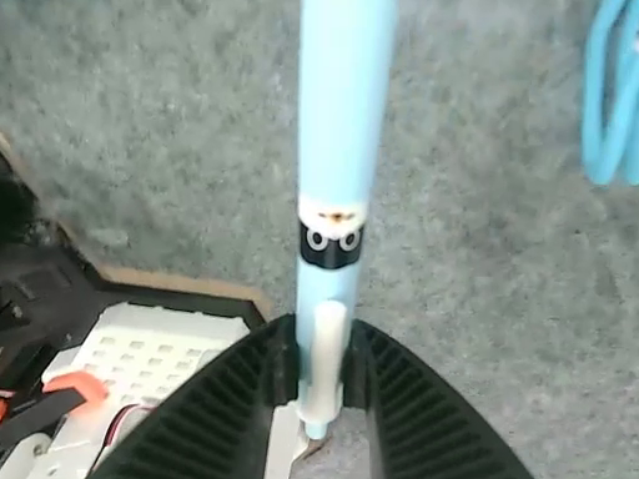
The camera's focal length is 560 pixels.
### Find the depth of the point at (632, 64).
Approximately 5.9 in.

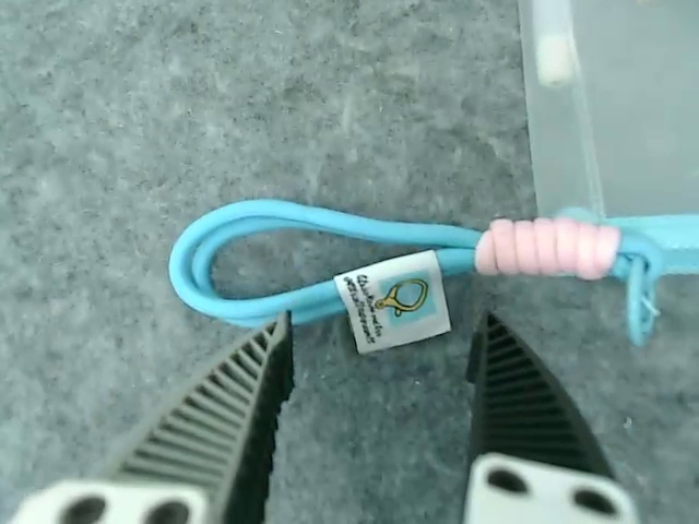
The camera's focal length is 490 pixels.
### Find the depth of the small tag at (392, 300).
Approximately 5.7 in.

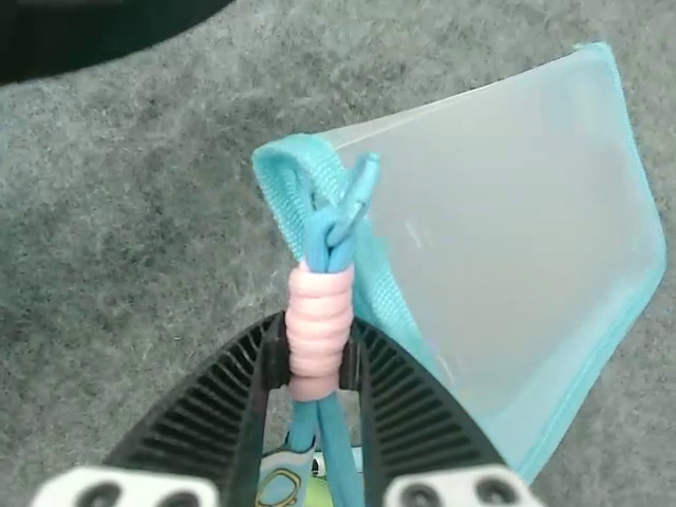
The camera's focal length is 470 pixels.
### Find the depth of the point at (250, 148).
Approximately 9.1 in.

